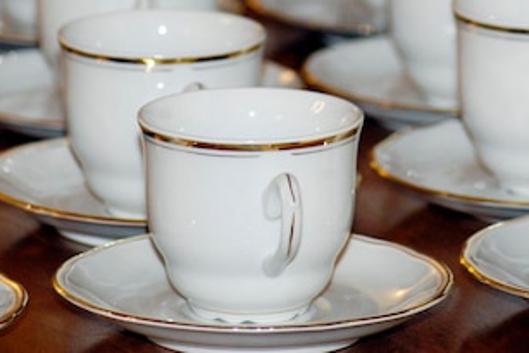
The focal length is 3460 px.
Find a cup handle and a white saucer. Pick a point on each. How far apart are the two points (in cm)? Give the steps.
Cup handle: pixel (288, 221), depth ≈ 121.6 cm
White saucer: pixel (35, 90), depth ≈ 148.9 cm
Gap in the image plane ≈ 11.5 cm
Depth gap = 148.9 − 121.6 = 27.3 cm
Total distance = √(gap in the image plane² + depth gap²) = √(11.5² + 27.3²) = 29.6 cm
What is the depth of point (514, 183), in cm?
137.7
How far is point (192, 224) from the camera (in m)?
1.226
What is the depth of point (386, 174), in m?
1.373
